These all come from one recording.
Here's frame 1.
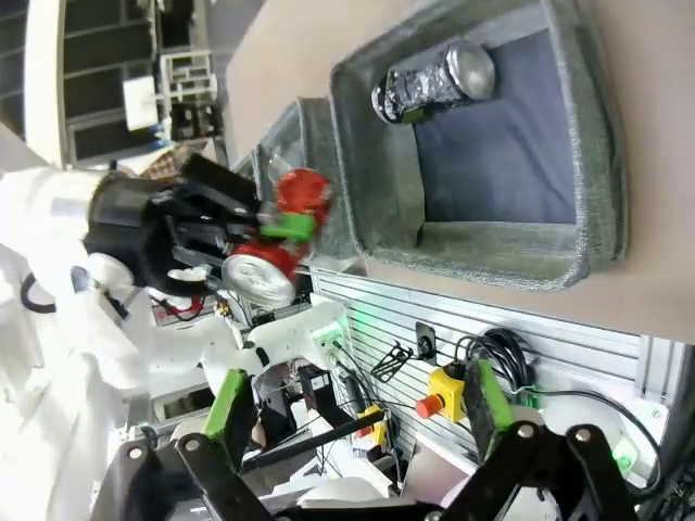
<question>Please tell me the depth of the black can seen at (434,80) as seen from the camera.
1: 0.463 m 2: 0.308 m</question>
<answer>2</answer>
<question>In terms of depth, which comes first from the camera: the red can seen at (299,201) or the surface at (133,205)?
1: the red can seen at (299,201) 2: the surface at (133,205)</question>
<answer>2</answer>
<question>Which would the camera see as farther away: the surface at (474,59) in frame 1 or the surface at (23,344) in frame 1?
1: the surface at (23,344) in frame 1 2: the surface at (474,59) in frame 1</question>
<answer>1</answer>
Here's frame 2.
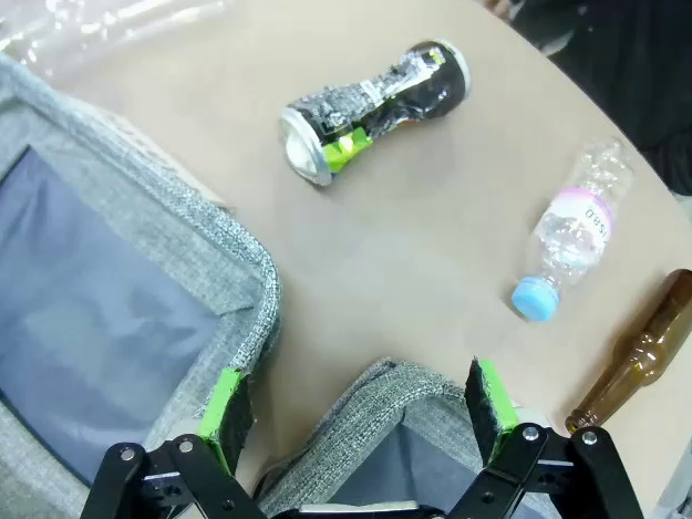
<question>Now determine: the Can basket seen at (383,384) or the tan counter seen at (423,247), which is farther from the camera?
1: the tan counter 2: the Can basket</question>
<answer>1</answer>
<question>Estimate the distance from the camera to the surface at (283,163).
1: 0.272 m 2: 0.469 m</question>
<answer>1</answer>
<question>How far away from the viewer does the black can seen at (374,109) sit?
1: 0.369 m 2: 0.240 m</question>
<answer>2</answer>
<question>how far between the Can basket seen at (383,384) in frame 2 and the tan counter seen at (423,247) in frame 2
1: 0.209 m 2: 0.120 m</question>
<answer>2</answer>
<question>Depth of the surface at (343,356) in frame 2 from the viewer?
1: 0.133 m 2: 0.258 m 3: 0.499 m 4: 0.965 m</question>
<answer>2</answer>
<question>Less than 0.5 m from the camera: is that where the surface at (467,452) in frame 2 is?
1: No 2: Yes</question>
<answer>2</answer>
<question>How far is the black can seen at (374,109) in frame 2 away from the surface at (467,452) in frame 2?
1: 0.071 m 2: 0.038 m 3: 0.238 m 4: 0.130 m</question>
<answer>3</answer>
